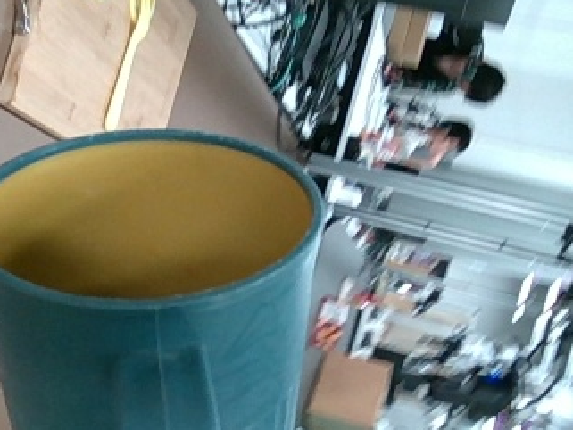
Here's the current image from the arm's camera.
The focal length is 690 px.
Depth-wise, of the board at (58, 77) and the cup at (138, 320), the nearer is the cup.
The range from the camera to pixel (306, 156) is 1844 millimetres.
Of pixel (331, 36) and pixel (43, 348), the shallower in depth is pixel (43, 348).
Pixel (170, 338) sits 124 millimetres from the camera.
Measured from the camera, the closer of pixel (145, 384) and pixel (170, 231) is pixel (145, 384).
The estimated distance from the cup at (138, 320) to the board at (58, 77) is 577 millimetres.
